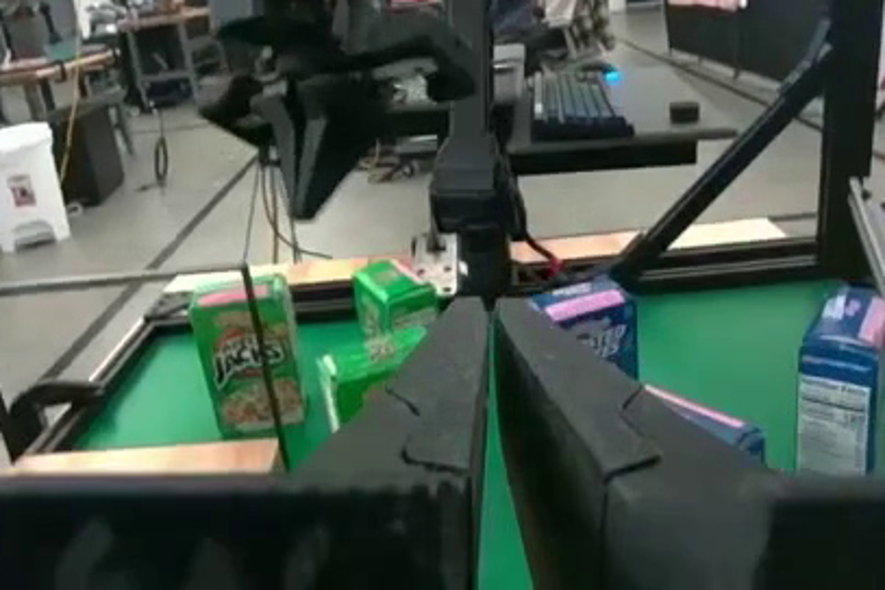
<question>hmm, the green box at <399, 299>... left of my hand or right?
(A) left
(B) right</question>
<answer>A</answer>
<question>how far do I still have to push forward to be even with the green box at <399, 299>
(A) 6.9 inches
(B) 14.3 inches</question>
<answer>B</answer>
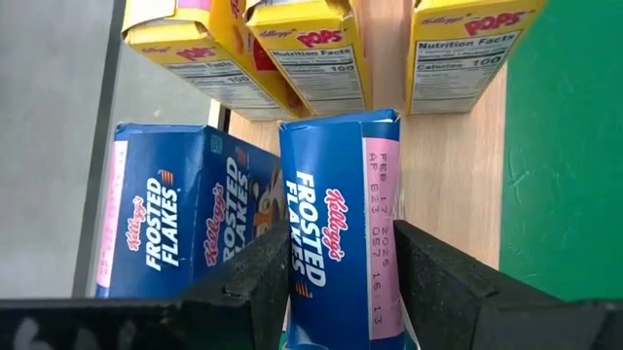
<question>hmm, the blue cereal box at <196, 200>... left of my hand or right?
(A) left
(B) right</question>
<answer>A</answer>
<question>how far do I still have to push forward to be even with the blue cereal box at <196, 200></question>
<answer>0.3 inches.</answer>
